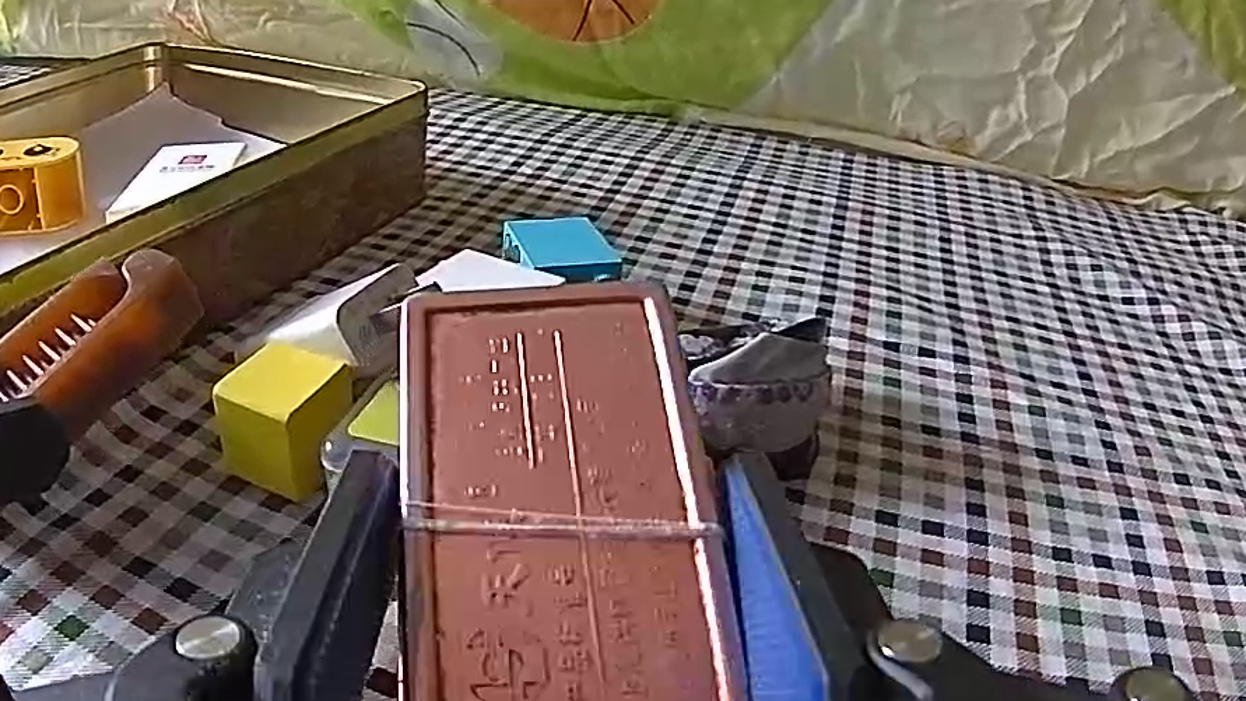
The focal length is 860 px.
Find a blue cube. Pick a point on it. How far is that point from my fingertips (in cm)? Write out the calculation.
Where the fingertips would meet: at (560, 487), depth ≈ 12.9 cm
Blue cube: at (561, 244), depth ≈ 28.8 cm
Ahead = object depth - fingertip depth = 28.8 - 12.9 = 15.9 cm
Right of the fingertips ≈ 0.1 cm
Down from the fingertips ≈ -3.9 cm
Straight-line distance = √(ahead² + right² + down²) = √(15.9² + 0.1² + (-3.9)²) = 16.4 cm
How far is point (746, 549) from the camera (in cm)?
10.1
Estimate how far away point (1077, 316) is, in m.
0.329
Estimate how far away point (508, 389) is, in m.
0.122
